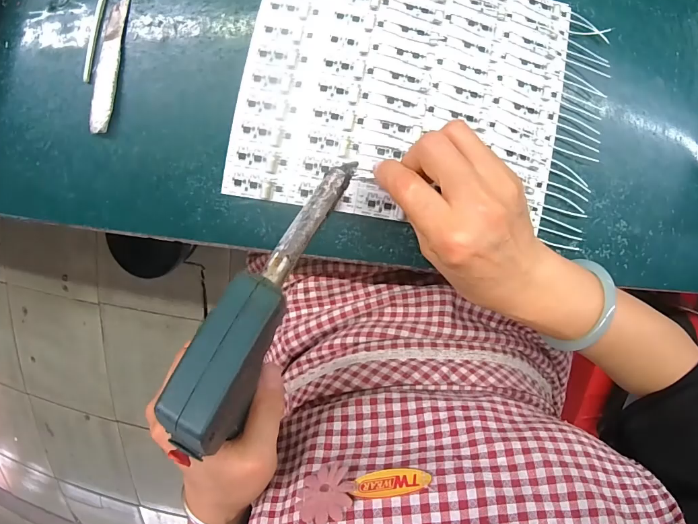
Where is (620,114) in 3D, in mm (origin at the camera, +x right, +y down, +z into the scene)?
(224, -123, 276)

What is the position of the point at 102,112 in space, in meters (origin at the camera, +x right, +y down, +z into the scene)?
(-0.180, -0.102, 0.246)

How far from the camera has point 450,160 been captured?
0.211m

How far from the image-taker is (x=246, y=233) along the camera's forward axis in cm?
28.5

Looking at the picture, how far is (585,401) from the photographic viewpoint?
0.604 meters

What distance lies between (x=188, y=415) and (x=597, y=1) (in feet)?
1.336

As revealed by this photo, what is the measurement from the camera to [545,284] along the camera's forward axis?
0.244 meters

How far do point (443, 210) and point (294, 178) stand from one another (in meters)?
0.109

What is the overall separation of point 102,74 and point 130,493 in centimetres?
148.3

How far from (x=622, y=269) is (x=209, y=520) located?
38.7cm

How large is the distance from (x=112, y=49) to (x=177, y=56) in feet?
0.184

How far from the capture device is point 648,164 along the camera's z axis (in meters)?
0.287

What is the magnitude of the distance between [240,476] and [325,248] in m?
0.160

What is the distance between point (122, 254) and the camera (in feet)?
2.520

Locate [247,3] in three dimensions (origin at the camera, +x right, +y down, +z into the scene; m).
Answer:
(-0.077, -0.178, 0.244)

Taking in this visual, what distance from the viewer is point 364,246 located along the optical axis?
0.289 metres

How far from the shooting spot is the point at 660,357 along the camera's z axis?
248mm

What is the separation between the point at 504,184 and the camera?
213 millimetres
